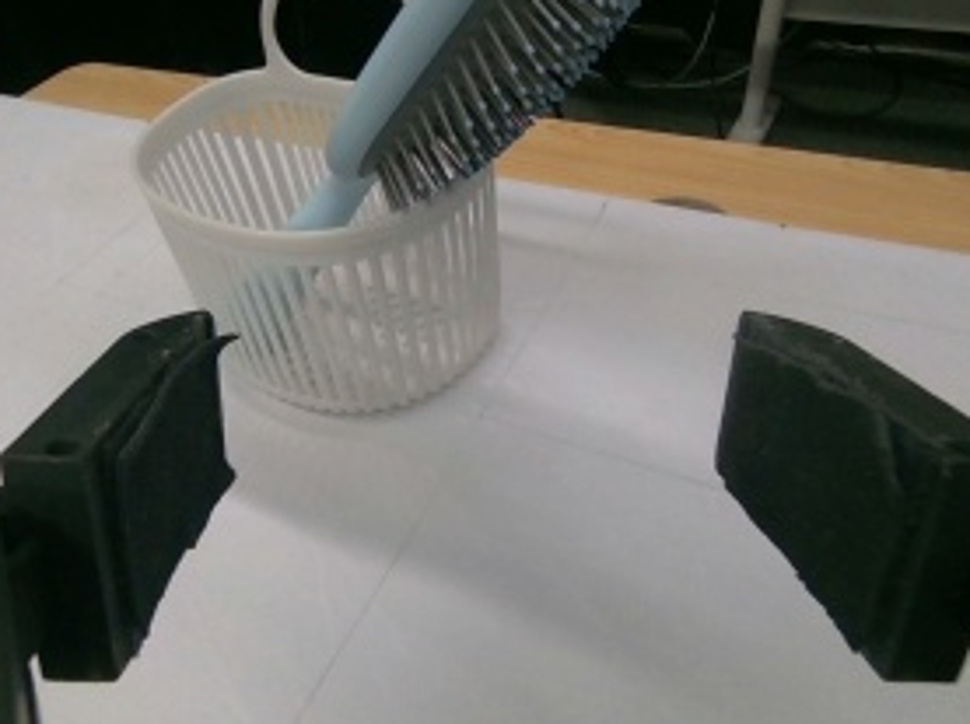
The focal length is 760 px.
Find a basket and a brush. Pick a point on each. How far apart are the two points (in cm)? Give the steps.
Basket: pixel (358, 306), depth: about 24.8 cm
Brush: pixel (520, 8), depth: about 18.2 cm
Offset across the image: about 8.1 cm
Depth offset = 24.8 - 18.2 = 6.6 cm
Total distance = sqrt(offset across the image^2 + depth offset^2) = sqrt(8.1^2 + 6.6^2) = 10.4 cm
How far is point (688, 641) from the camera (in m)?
0.215
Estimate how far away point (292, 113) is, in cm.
32.0
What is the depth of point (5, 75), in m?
1.317
